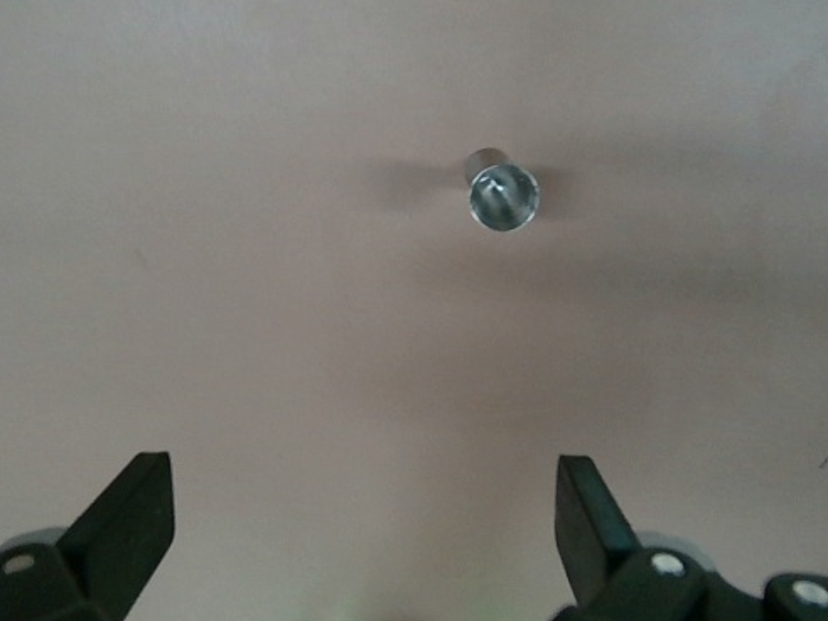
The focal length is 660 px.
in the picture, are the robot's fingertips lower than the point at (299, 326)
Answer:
Yes
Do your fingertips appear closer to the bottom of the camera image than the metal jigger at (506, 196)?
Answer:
Yes
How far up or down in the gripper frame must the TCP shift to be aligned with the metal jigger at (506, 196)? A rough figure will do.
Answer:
Up by 7 cm
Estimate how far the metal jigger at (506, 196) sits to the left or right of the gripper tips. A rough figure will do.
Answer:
Right by 8 cm
